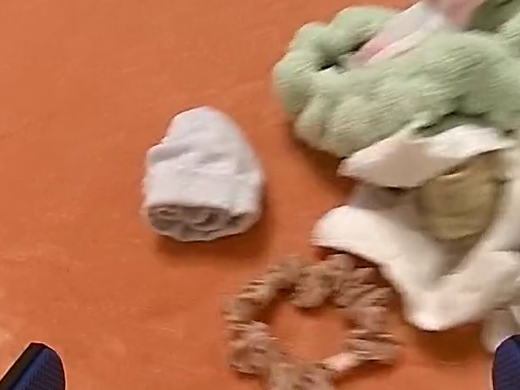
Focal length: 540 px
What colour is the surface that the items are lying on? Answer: Orange
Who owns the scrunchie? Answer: The photo can't show who owns the scrunchie.
Could you estimate how far the brown scrunchie at [312, 332] is from the camera? Answer in centimetres. Just the number. Answer: 24.3
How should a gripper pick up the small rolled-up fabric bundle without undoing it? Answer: Pinch it gently around its sides
